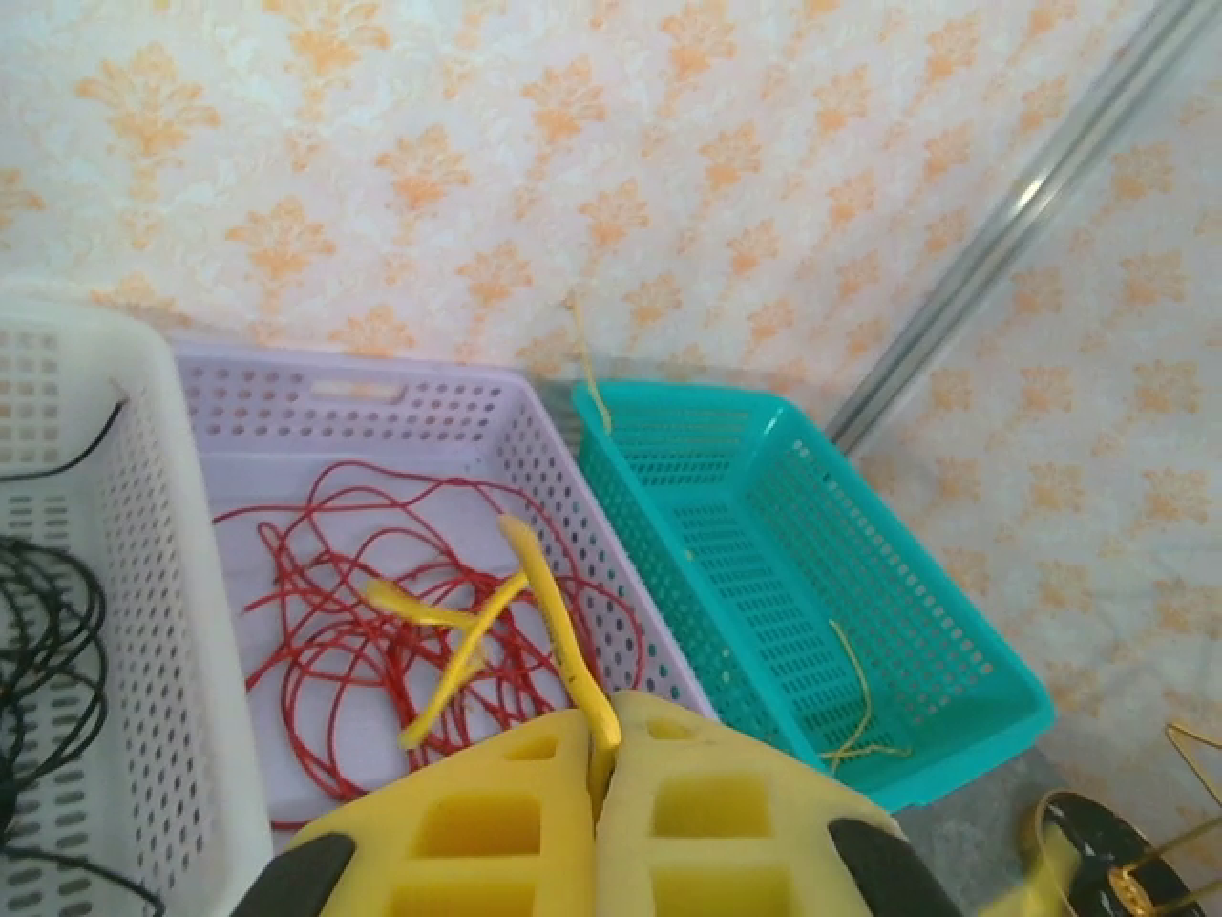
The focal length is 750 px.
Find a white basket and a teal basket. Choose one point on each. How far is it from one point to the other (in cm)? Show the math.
White basket: pixel (159, 803), depth ≈ 30.3 cm
Teal basket: pixel (757, 539), depth ≈ 70.2 cm
Offset in the image plane ≈ 33.2 cm
Depth offset = 70.2 − 30.3 = 39.9 cm
Straight-line distance = √(offset in the image plane² + depth offset²) = √(33.2² + 39.9²) = 51.9 cm
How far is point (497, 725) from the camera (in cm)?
44.7
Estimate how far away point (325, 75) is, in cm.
38.8
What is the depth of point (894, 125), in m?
0.585
